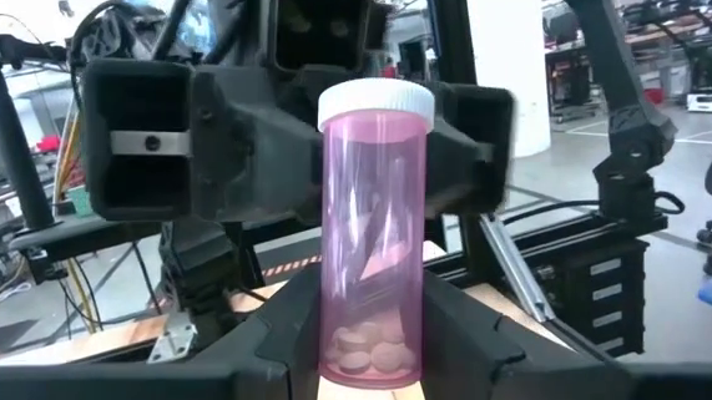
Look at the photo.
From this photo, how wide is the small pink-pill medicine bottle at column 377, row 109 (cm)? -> Roughly 2.2 cm.
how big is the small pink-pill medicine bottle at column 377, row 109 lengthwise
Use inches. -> 2.6 in, roughly.
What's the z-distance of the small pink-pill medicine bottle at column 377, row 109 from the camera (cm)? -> It's 8.6 cm away.
